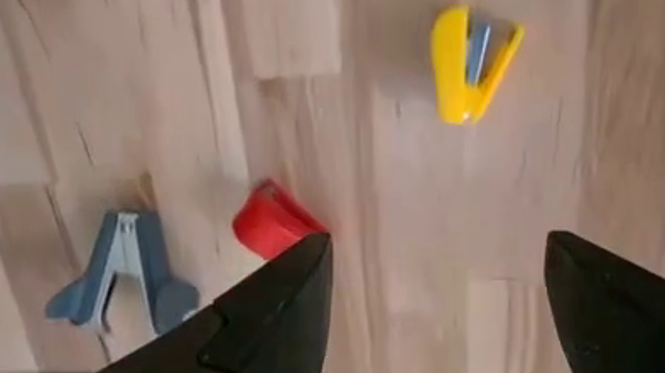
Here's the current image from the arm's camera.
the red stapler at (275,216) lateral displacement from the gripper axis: left 6 cm
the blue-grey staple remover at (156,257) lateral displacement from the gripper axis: left 11 cm
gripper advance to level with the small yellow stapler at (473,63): 9 cm
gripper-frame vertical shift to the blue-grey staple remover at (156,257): down 7 cm
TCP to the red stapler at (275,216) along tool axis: 10 cm
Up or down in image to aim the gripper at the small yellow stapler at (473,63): up
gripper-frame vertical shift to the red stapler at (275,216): down 4 cm
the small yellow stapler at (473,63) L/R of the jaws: right
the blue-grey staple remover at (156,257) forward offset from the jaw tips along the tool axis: 11 cm
